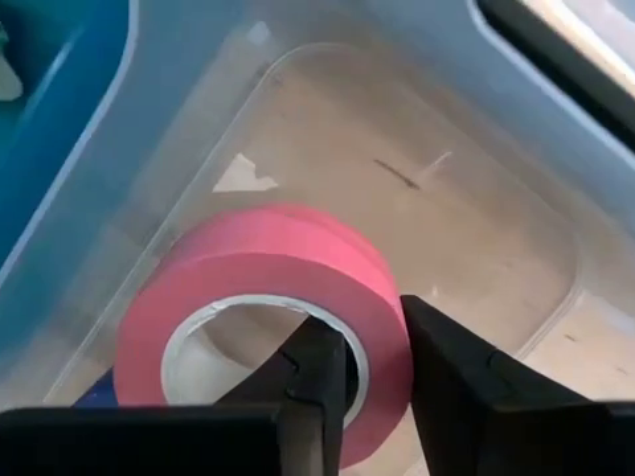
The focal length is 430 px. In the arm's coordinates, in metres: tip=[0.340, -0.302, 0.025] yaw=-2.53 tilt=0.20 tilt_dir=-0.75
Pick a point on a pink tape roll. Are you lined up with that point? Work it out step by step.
Pink tape roll: at (278, 251)
Spot straight below the gripper: (378, 310)
Error right in the image: about -0.021 m
Error up in the image: about 0.020 m
Image right, in the arm's axes = (cos(yaw), sin(yaw)) = (cos(-2.53), sin(-2.53)) = (-0.819, -0.574)
Image up, in the arm's axes = (-sin(yaw), cos(yaw)) = (0.574, -0.819)
Move = error right * image right + error up * image up = -0.021 * (-0.819, -0.574) + 0.020 * (0.574, -0.819) = (0.029, -0.004) m
New position = tip + move = (0.340, -0.302) + (0.029, -0.004) = (0.369, -0.306) m
Distance to move = sqrt(0.029^2 + (-0.004)^2) = 0.029 m
Lined up (within 0.02 m)? 0.029 >= 0.02, so no
